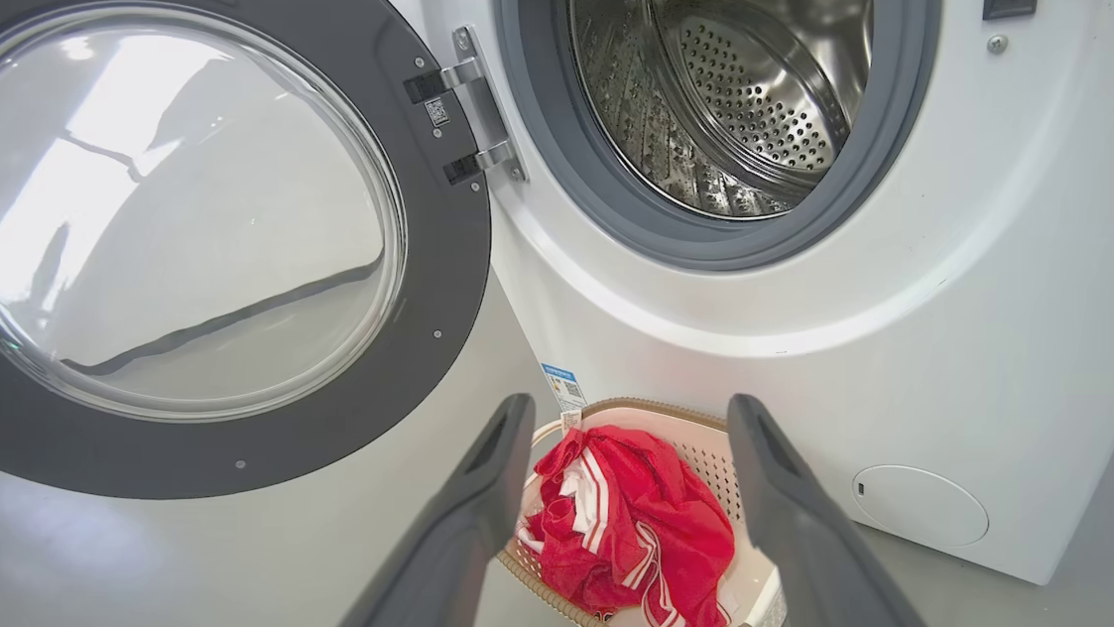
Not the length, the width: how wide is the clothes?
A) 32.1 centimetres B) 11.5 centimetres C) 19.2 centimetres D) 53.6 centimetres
C)
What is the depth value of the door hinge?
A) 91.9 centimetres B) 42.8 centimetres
B)
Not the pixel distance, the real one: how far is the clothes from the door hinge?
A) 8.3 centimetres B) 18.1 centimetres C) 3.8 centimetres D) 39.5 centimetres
D)
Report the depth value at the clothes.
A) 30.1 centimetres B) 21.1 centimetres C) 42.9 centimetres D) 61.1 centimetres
C)
